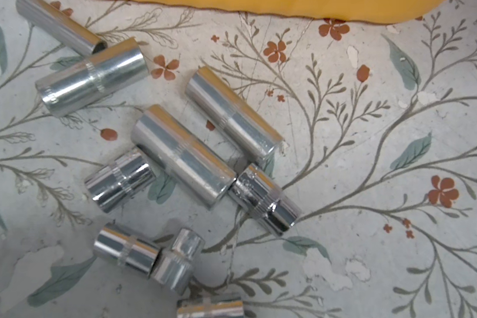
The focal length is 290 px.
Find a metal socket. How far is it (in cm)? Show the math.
Location: (234, 118)
Edges: (192, 76), (272, 154)
Size in the image = √((272 − 192)² + (154 − 76)²) = 112 px
Real size ≈ 4.9 cm
Distance = focal length × real size / size in the image = 290 × 4.9 / 112 = 12.7 cm
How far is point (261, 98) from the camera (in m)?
0.146
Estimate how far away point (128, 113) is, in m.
0.140
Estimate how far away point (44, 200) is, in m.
0.127
